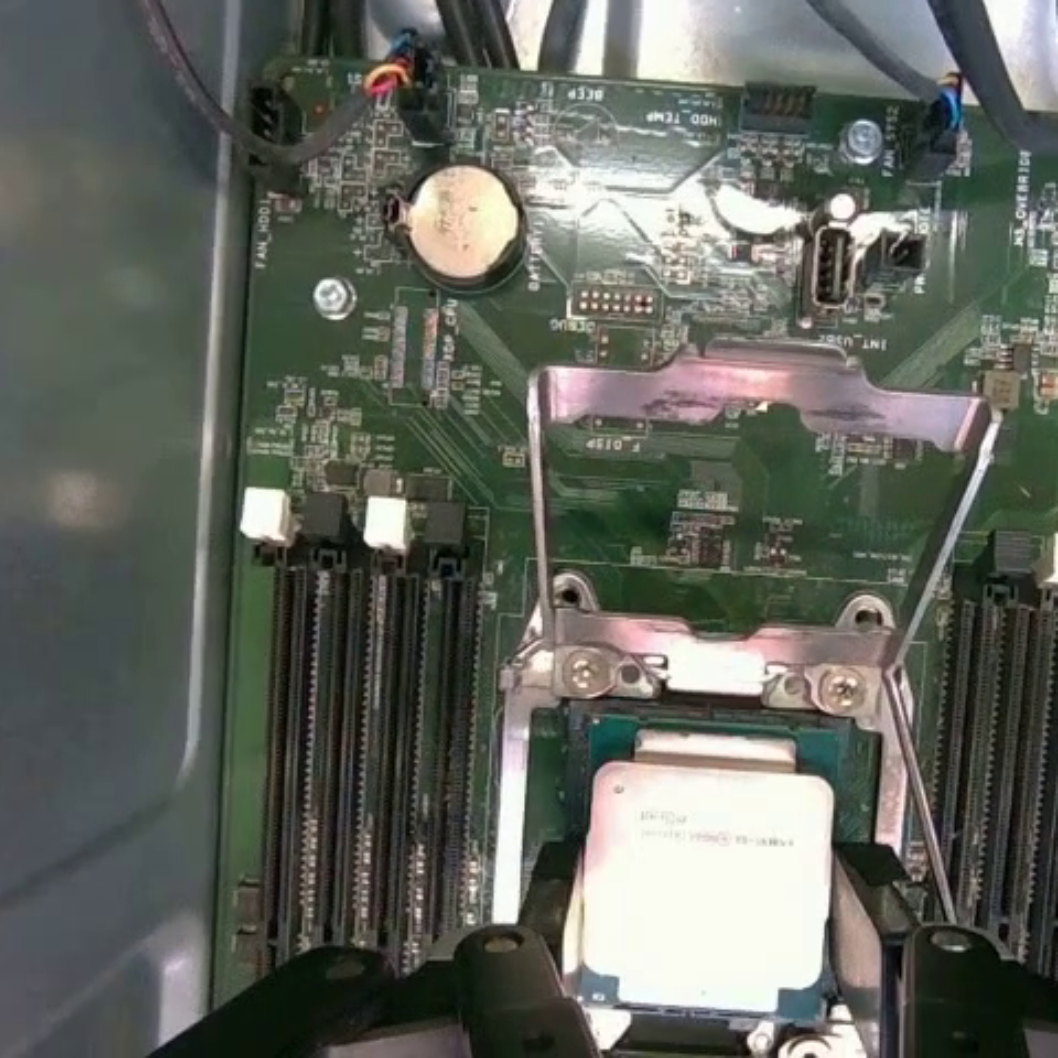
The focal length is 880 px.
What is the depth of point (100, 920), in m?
0.14
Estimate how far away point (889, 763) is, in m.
0.16
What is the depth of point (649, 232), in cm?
16.2
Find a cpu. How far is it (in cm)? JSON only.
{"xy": [708, 880], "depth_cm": 15.5}
